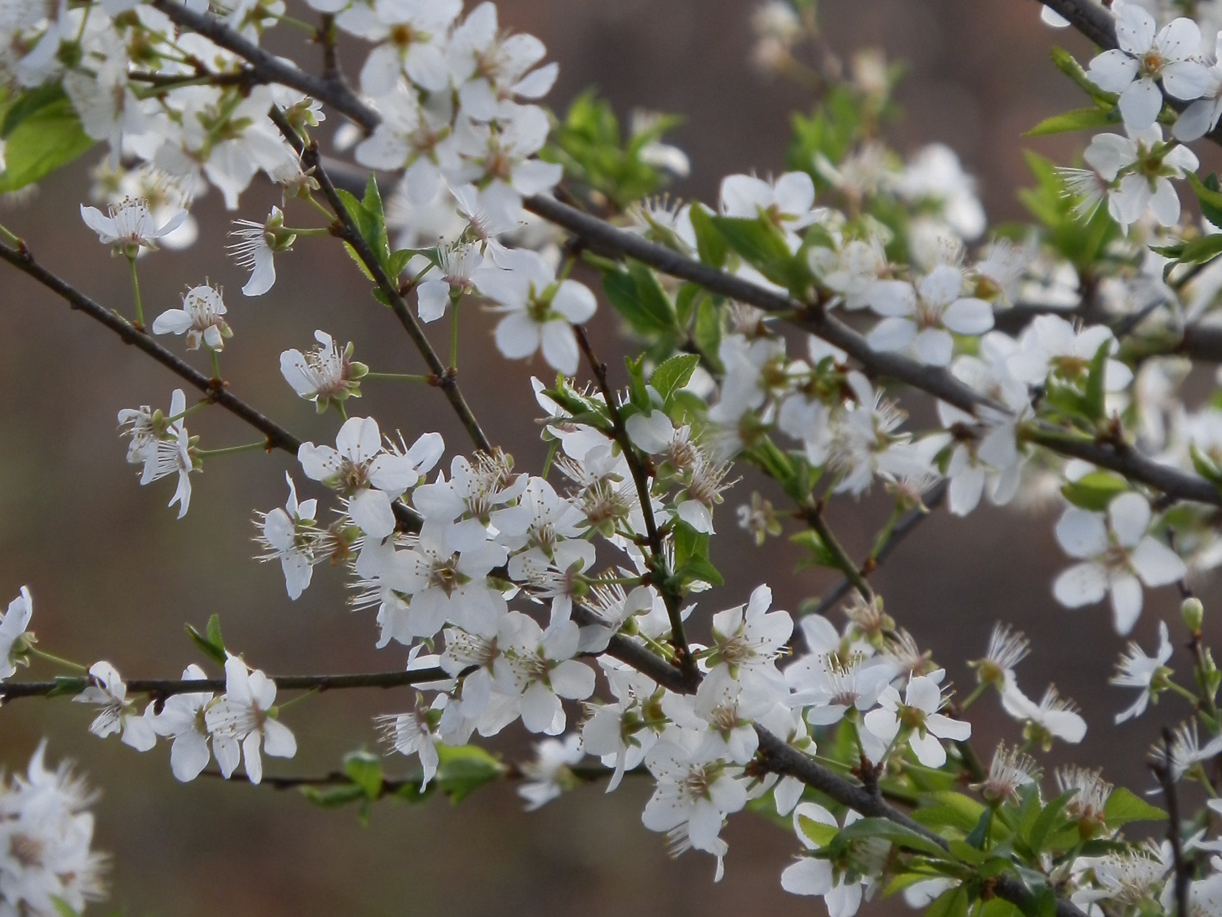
Operator: Say the depth of the slender stem at x=644, y=505. Answer in centimeters. Roughly is fine. Use a full sentence.
Robot: The distance from the camera to the slender stem at x=644, y=505 is 44 centimetres.
Operator: Judging from the image, how far is the point at x=35, y=100 from the slender stem at x=644, y=505, in centimeters? Roughly is fine. Use a full sentence.
Robot: Measured in 3D, the distance from the point at x=35, y=100 to the slender stem at x=644, y=505 is 14 centimetres.
Operator: In terms of distance to the camera, which is greater: the point at x=454, y=273 or the point at x=35, y=100? Use a full sentence.
Robot: Comparing how far the point at x=454, y=273 and the point at x=35, y=100 are from the camera, the farther is the point at x=454, y=273.
Operator: Tell me how far it is between the point at x=583, y=406 and the point at x=454, y=273. Answer in centimeters. Roughly is fine. Use a full sentence.
Robot: The distance separating the point at x=583, y=406 and the point at x=454, y=273 is roughly 4 centimetres.
Operator: Could you estimate how far the point at x=583, y=406 is from the camera, in centimeters? Roughly is fine. Use a full sentence.
Robot: The camera is separated from the point at x=583, y=406 by 44 centimetres.
Operator: Tell me how far into the scene the point at x=463, y=124 sits, measured from the camera. Answer in centimeters. Roughly is fine. Use a full sentence.
Robot: The point at x=463, y=124 sits 39 centimetres from the camera.
